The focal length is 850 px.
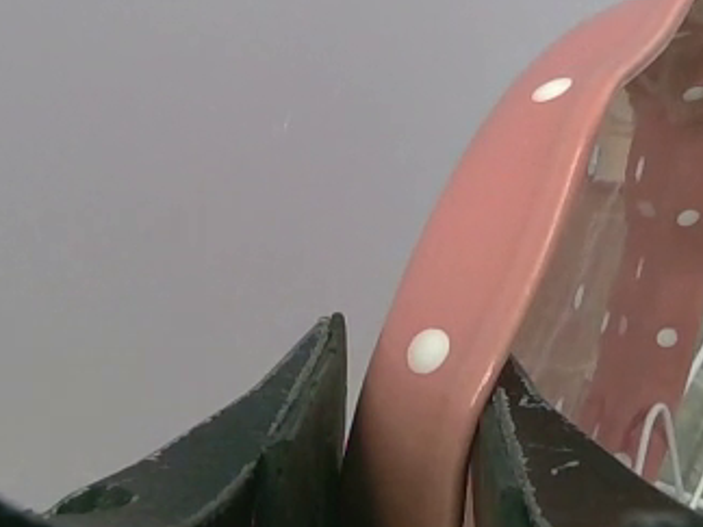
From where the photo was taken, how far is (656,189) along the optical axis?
8.66 inches

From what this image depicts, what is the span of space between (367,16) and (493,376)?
175 mm

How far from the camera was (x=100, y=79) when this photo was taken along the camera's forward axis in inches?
8.19

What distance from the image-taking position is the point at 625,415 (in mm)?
241

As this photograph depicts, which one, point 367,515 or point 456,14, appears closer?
point 367,515

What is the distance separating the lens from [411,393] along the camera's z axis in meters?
0.12

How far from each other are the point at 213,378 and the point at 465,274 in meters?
0.15

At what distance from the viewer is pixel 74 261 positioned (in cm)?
21.8

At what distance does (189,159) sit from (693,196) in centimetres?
13.7

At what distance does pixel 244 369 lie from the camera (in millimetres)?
274

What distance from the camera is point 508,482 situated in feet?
0.27

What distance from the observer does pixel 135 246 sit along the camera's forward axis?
0.755ft

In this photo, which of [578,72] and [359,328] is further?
[359,328]

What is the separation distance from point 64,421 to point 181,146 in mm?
78

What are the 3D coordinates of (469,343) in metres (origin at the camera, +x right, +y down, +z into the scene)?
(0.017, 0.011, 0.119)

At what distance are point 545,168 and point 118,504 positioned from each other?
0.08m

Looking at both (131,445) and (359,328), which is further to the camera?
(359,328)

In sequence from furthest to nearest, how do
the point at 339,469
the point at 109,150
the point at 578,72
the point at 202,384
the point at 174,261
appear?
the point at 202,384
the point at 174,261
the point at 109,150
the point at 578,72
the point at 339,469

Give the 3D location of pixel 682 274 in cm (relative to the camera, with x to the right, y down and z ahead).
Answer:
(9.3, 0.3, 23.1)

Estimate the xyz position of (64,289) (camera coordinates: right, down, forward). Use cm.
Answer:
(-7.0, 0.6, 21.8)

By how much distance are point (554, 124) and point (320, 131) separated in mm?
138

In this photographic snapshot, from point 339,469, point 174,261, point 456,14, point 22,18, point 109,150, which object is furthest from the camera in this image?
point 456,14

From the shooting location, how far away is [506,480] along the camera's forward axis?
0.270ft
